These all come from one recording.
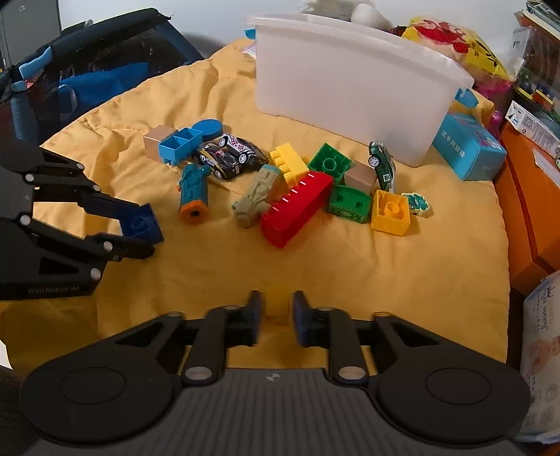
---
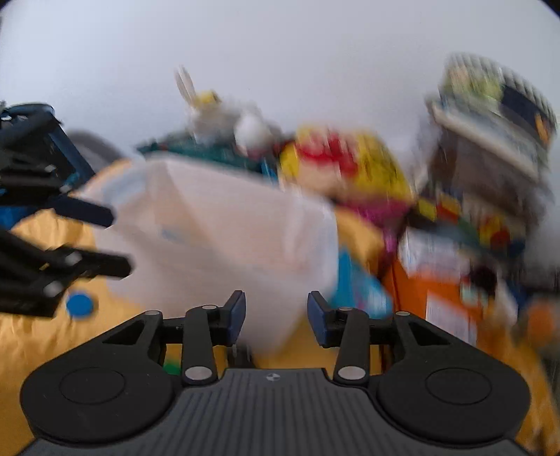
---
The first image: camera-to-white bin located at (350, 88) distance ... 24.9cm
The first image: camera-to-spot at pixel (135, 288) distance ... 16.8cm
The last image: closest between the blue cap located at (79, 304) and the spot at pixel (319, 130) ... the blue cap located at (79, 304)
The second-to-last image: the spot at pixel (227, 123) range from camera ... 30.7cm
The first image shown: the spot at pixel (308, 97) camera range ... 28.2cm
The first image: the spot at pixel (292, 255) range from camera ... 19.7cm
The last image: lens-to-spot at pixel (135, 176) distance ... 29.6cm
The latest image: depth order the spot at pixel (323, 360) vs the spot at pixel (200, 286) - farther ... the spot at pixel (323, 360)
